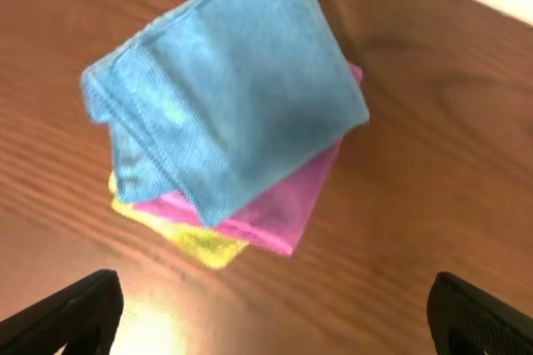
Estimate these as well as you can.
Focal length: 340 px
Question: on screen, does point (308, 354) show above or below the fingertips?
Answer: below

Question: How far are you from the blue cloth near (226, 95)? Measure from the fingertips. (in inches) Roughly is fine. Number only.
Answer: 6

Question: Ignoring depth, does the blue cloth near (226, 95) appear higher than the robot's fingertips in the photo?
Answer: yes

